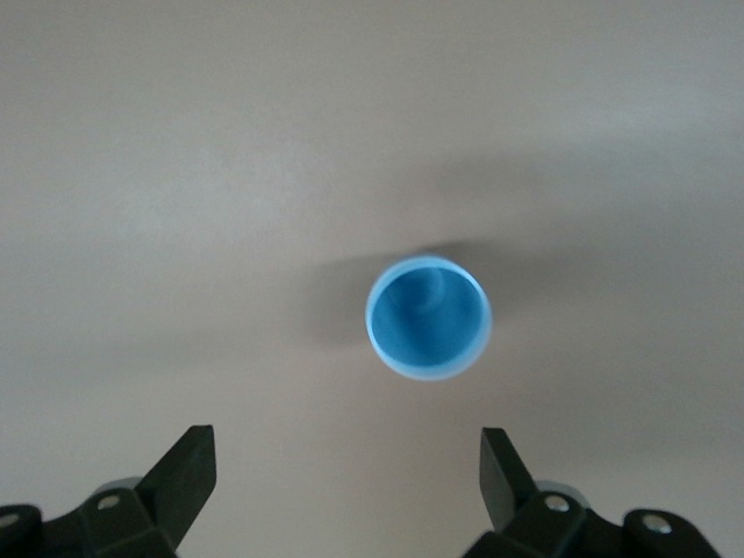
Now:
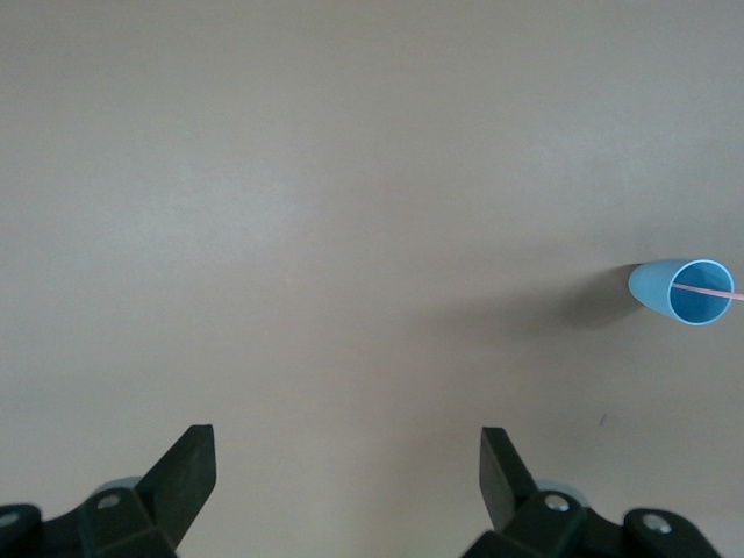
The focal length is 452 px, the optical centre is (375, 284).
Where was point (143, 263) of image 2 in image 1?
[94, 353]
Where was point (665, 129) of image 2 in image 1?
out of view
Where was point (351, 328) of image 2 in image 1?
[406, 443]
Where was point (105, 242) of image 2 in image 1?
[33, 323]
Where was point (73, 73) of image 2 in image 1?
out of view
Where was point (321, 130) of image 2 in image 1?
[360, 148]
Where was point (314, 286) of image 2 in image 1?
[351, 385]
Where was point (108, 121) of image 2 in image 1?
[19, 137]
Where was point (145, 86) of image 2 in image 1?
[73, 79]
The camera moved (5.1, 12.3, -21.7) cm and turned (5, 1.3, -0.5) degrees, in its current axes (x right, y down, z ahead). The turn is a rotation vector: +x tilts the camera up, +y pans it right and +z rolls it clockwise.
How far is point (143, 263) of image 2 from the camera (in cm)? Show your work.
Same point in image 1: (94, 353)
Lens distortion: small
Corrected for the turn = (94, 353) rotated by (-5, -1.3, 0.5) degrees = (74, 393)
Shift in y = 393 - 263 = 130 px
Pixels from centre = 393 - 284 = 109 px
Depth = (focal length · move down - pixels from centre · move ahead) / shift = (452 · 12.3 - 109 · (-21.7)) / 130 = (5559.6 - (-2365.3)) / 130 = 7924.9 / 130 = 61.0 cm
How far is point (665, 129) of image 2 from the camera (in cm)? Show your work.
Same point in image 1: out of view, so can't triangulate
Depth by eye ≈ 59.2 cm
